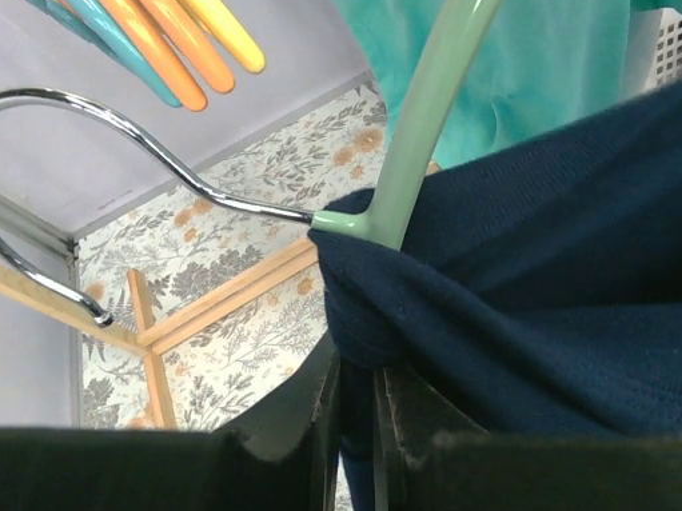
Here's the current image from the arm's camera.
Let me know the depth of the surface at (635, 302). 135 millimeters.
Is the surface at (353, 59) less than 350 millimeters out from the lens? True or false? False.
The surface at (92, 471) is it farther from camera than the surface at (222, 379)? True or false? False.
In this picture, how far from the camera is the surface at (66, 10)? 243 millimeters.
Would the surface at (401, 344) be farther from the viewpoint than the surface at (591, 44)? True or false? False.
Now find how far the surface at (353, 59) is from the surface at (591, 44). 520 millimeters.
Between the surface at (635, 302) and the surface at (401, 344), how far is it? 69 millimeters.
